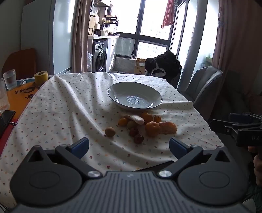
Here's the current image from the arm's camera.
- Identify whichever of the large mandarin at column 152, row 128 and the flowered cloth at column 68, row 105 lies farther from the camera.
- the flowered cloth
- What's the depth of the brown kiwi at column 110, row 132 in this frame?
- 30.7 cm
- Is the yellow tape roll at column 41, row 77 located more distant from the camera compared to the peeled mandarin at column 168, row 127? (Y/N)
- Y
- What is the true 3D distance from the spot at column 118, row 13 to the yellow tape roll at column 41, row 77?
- 289.2 cm
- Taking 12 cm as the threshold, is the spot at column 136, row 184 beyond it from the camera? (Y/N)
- N
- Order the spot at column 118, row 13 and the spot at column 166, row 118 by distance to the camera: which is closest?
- the spot at column 166, row 118
